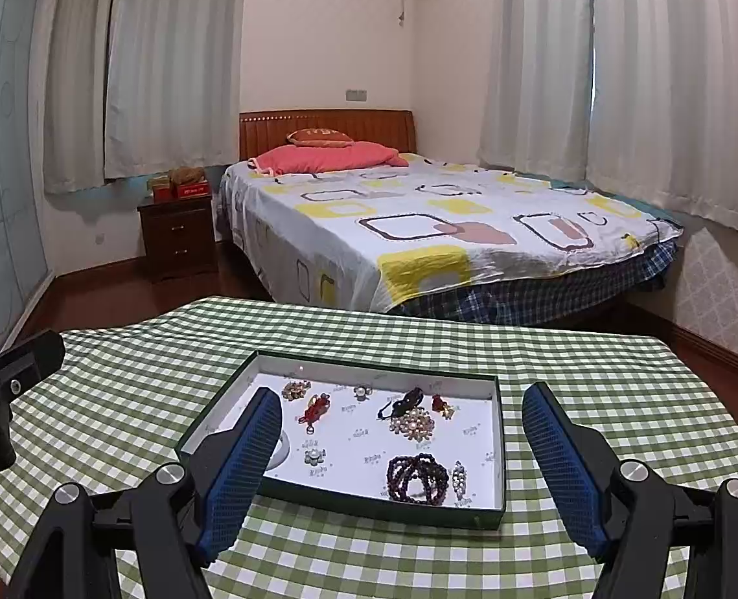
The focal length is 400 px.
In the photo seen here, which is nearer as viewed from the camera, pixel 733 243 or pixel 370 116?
pixel 733 243

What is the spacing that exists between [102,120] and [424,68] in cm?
237.1

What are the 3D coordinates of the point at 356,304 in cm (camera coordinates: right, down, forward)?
(-2.6, 1.0, 83.7)

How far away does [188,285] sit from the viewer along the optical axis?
2179mm

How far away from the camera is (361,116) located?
2.794 meters

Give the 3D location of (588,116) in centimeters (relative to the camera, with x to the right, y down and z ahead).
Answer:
(108.3, -92.2, 161.7)

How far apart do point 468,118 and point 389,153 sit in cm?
62.2

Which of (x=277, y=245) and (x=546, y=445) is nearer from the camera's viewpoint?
(x=546, y=445)

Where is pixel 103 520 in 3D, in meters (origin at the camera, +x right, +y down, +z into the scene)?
(-0.060, 0.048, 0.063)

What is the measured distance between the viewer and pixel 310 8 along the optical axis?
233.1cm

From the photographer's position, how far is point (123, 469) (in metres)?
0.368

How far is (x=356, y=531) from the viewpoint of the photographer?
1.054 ft

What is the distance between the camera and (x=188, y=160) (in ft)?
7.467

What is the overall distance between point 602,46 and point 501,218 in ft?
3.969

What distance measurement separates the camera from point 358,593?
0.855 feet

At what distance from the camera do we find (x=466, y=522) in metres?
0.308

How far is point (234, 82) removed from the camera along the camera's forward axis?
2.211 meters

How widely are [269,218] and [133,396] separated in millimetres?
1052

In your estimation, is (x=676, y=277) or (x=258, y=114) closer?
(x=676, y=277)

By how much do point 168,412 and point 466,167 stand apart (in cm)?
234.1

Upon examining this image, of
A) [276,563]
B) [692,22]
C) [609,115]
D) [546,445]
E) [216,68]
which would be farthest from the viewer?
[216,68]

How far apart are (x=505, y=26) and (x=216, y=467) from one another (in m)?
2.521

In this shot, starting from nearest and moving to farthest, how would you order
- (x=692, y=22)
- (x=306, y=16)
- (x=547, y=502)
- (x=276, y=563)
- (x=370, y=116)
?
(x=276, y=563), (x=547, y=502), (x=692, y=22), (x=306, y=16), (x=370, y=116)
